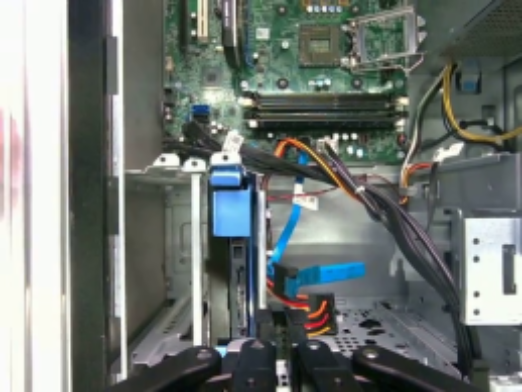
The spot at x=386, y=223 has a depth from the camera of 10 in.
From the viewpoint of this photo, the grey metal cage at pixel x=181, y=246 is 13 in away.
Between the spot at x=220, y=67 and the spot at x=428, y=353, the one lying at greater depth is the spot at x=220, y=67.
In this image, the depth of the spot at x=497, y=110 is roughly 13 in.
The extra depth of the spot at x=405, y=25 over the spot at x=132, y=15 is 4 in.
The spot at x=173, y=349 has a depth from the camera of 8 in.
